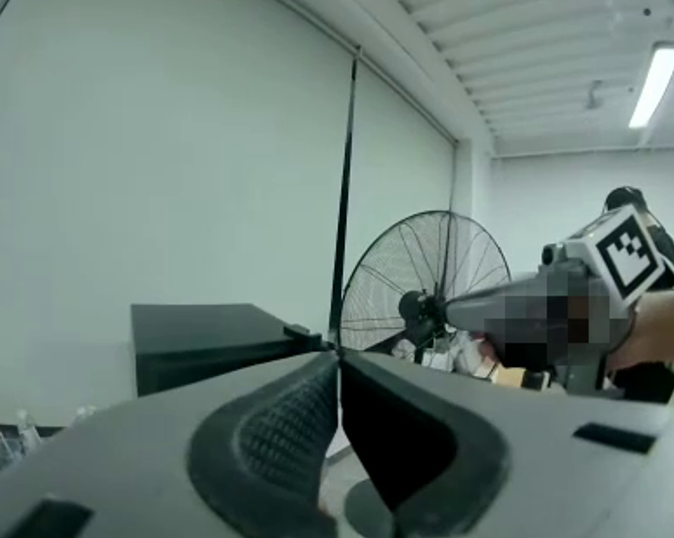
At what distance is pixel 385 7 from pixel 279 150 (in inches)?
48.24

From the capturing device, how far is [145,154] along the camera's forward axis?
75.3 centimetres

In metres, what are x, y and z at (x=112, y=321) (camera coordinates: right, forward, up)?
(-0.782, 0.769, -0.216)

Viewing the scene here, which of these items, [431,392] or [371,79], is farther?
[371,79]

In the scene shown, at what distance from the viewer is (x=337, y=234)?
1469mm

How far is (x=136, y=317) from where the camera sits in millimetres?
563

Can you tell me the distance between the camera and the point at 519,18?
41.77 inches

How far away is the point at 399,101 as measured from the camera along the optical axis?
1790mm

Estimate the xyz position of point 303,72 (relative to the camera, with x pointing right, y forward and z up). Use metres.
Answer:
(-0.179, 1.146, 1.041)

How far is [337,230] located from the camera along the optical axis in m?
1.47

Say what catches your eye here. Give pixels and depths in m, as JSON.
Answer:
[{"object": "fridge", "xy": [209, 340], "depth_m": 0.531}]

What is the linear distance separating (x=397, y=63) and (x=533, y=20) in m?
1.05

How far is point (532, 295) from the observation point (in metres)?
0.19

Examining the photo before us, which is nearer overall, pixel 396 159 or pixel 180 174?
pixel 180 174

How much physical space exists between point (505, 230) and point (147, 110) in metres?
3.71

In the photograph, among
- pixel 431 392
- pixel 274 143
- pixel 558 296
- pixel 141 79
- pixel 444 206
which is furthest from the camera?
pixel 444 206

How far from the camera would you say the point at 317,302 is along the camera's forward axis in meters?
1.44

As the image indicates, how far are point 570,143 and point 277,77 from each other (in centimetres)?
354.0
